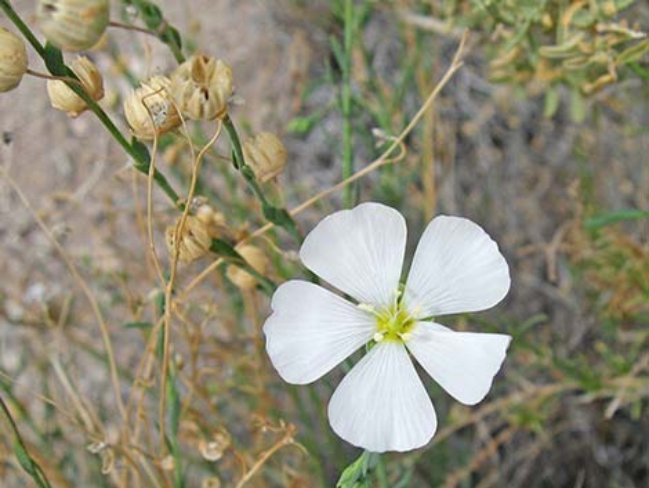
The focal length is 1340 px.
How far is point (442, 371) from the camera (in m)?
0.149
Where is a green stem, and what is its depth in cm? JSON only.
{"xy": [256, 187], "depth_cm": 15.1}
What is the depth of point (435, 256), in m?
0.152
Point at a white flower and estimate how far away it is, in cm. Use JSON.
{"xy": [388, 322], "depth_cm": 15.6}
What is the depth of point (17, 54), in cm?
13.8
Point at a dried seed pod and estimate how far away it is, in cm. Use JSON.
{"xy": [202, 87], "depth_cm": 13.5}
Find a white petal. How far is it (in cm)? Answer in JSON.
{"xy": [312, 331], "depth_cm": 15.3}
